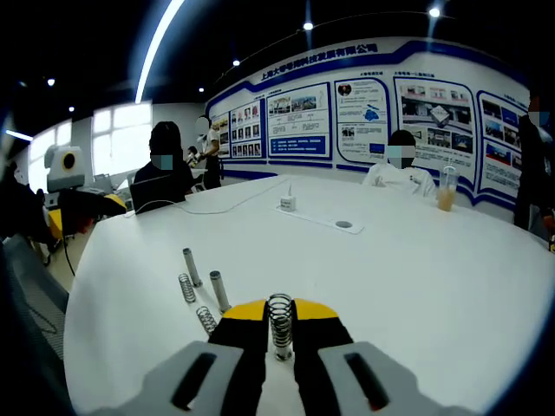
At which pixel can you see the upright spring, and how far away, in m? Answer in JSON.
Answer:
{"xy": [279, 325], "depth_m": 0.109}

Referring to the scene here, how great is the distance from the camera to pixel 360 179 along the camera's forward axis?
6.676ft

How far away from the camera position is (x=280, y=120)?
2.575 m

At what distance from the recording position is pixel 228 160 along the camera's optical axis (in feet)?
12.806

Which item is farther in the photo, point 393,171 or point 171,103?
point 171,103

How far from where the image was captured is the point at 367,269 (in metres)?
0.250

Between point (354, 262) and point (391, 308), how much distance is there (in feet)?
0.357

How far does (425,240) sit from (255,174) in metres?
3.268

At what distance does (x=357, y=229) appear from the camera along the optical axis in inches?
15.34

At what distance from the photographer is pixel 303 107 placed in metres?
2.236

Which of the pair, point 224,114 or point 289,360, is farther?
point 224,114

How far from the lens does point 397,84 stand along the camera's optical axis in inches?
50.76

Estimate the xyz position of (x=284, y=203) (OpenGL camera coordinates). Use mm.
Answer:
(9, 30, -501)

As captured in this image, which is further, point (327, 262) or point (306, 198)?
point (306, 198)

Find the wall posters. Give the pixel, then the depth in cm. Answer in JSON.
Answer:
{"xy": [364, 107], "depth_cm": 167.7}

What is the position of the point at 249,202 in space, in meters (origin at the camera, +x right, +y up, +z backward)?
(-0.107, 0.041, -0.614)

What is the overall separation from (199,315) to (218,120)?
15.053 ft

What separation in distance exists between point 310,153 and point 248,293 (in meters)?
2.433

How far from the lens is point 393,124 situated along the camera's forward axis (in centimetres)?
152.0
